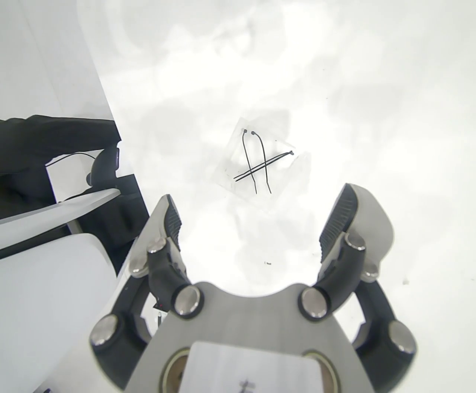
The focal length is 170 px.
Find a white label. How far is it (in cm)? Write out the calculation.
Position in the image: (215, 367)
Opposite edges: (185, 367), (319, 367)
Size in the image = 319 − 185 = 134 px
Physical size ≈ 3.5 cm
Distance from the camera = focal length × physical size ÷ size in the image = 170 × 3.5 ÷ 134 = 4.4 cm
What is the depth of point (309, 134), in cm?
22.8
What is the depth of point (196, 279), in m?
0.334
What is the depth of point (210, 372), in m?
0.042
